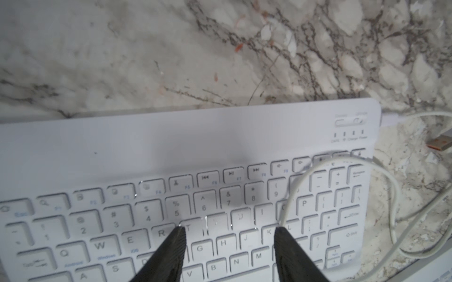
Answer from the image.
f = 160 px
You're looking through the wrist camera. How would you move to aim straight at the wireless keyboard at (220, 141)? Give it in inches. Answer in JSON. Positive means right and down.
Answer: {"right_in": -0.2, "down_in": -1.7}
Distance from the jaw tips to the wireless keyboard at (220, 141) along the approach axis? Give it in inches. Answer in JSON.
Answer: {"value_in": 1.2}
